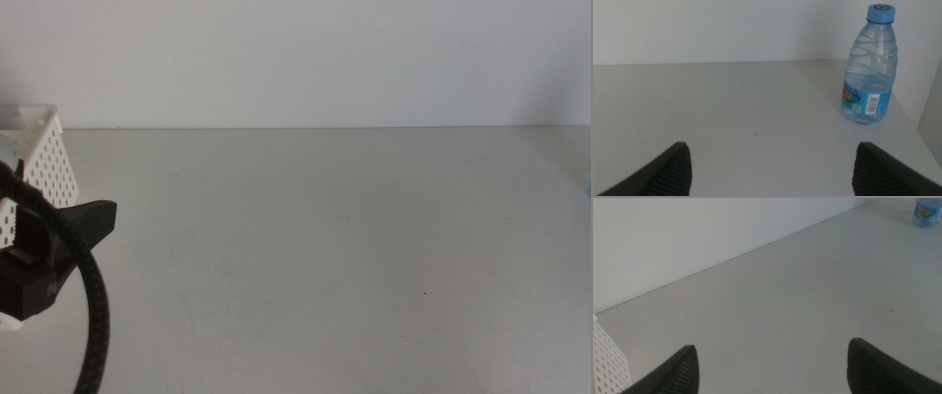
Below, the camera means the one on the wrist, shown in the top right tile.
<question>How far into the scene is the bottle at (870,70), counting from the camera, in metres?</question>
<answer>0.355 metres</answer>
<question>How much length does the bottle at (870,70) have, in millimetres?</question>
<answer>166 millimetres</answer>
